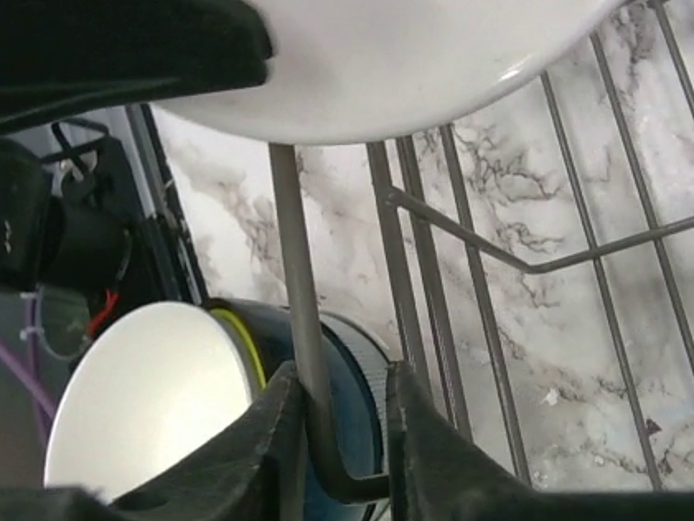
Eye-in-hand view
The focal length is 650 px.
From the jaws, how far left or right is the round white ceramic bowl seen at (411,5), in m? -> right: 0.012
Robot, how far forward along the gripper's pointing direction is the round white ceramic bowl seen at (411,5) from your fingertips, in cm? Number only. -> 4.2
